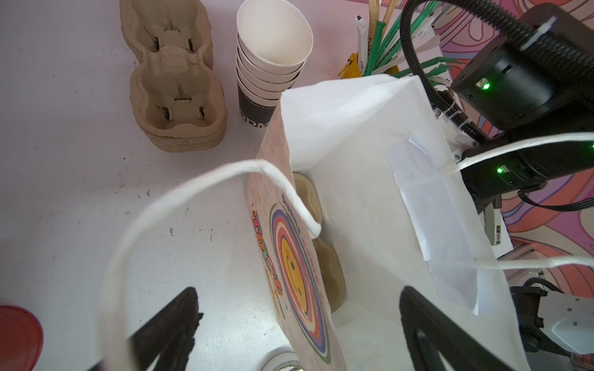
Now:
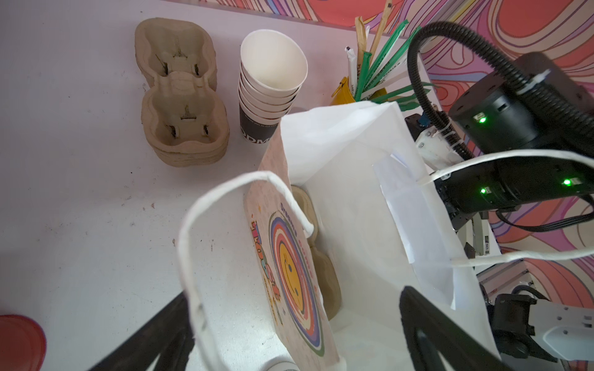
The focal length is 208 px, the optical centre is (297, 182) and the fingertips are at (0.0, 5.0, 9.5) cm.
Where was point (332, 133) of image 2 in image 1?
[341, 114]
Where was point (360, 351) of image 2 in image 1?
[366, 349]
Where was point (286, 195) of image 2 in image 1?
[286, 189]
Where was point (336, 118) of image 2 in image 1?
[347, 95]
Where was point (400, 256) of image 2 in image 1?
[414, 252]
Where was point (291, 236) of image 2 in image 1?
[294, 232]
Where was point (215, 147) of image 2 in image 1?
[211, 131]
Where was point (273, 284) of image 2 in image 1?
[275, 278]
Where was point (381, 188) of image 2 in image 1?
[395, 177]
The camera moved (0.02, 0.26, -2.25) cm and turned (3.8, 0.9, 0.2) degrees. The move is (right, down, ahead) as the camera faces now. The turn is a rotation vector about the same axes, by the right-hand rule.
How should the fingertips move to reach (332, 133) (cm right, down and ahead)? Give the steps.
Same point in image 1: (341, 114)
Lens distortion: small
Corrected for the turn = (341, 114) rotated by (-3.8, -0.9, -0.2) degrees = (337, 129)
Disparity in x = 337 - 332 = 5 px, too small to triangulate
Estimated depth ≈ 20.2 cm
Right of the camera ≈ 3.3 cm
Down from the camera ≈ -4.5 cm
Offset = (right, down, depth) - fingertips = (3.3, -4.5, 20.2) - (0.0, 5.0, 9.5) = (3.3, -9.5, 10.7) cm
Would closing now pinch that exact spot? no
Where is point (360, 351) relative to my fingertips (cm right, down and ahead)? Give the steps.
Same point in image 1: (366, 349)
Lens distortion: small
Corrected for the turn = (366, 349) rotated by (-3.8, -0.9, -0.2) degrees = (367, 372)
Disparity in y = 372 - 351 = 21 px
Pixels from centre = 372 - 182 = 190 px
Depth = (focal length × move down - pixels from centre × move ahead) / disparity = (208 × 0.26 - 190 × (-2.25)) / 21 = (54.08 - (-427.5)) / 21 = 481.58 / 21 = 22.9 cm
Right of the camera ≈ 6.9 cm
Down from the camera ≈ 17.5 cm
Offset = (right, down, depth) - fingertips = (6.9, 17.5, 22.9) - (0.0, 5.0, 9.5) = (6.9, 12.5, 13.4) cm
Would closing now pinch that exact spot? no
